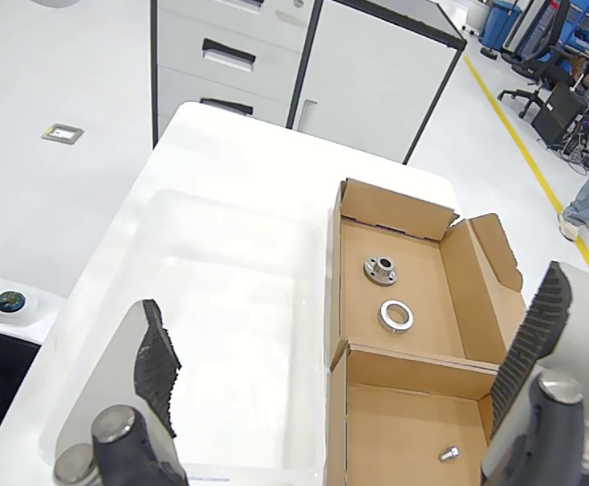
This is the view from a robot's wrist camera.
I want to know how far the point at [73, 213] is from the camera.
Around 158.5 centimetres.

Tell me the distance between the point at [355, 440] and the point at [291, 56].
Around 93.0 centimetres, point to point.

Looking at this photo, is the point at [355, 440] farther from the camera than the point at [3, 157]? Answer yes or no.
no

